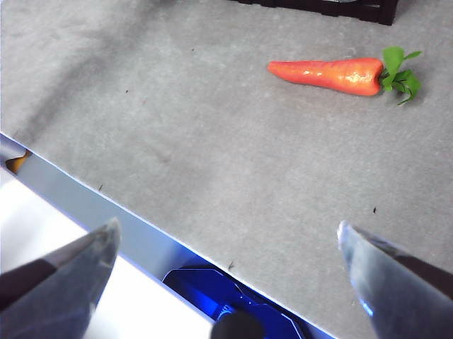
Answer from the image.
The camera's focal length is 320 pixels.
Prompt: Do I correct left or right to get aligned with the carrot @ [327, 74]?
Response: right

Prompt: How far does the hand have to reach forward to get level with the carrot @ [327, 74] in centimetres? Just the number.
Response: 27.2

